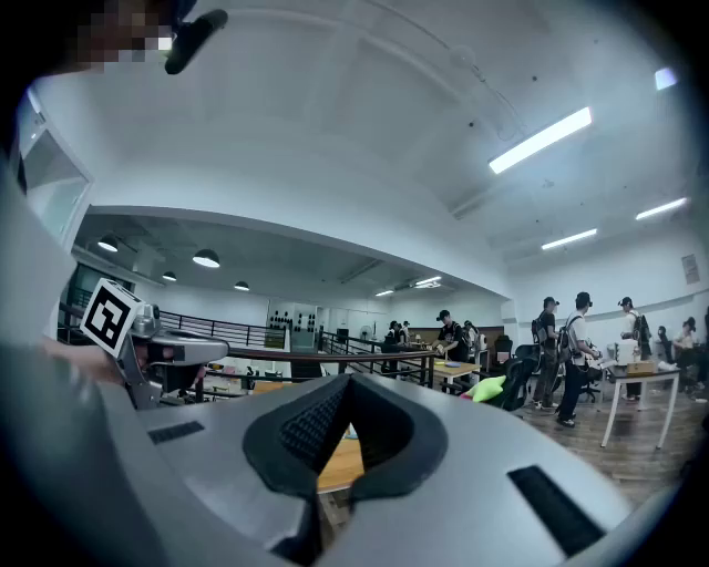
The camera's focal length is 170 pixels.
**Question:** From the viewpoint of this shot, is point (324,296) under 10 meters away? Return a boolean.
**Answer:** true

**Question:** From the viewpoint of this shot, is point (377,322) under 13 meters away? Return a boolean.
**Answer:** true

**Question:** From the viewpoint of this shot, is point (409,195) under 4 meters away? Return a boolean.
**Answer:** true

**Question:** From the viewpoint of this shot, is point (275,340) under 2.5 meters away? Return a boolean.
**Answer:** false

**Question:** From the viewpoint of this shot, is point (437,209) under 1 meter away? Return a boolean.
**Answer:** false

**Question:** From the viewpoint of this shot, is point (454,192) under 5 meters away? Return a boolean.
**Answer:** true

